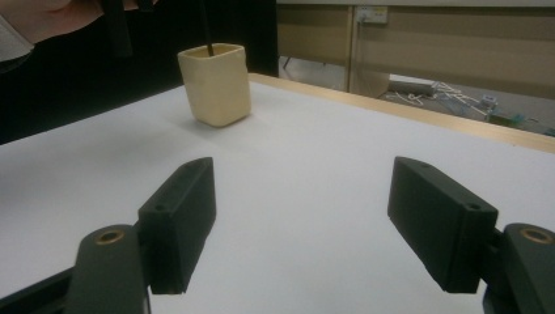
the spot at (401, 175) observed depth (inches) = 4
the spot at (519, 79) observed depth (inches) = 48
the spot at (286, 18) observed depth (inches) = 70
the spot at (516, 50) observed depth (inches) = 46
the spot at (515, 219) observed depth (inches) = 10
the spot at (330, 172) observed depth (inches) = 13
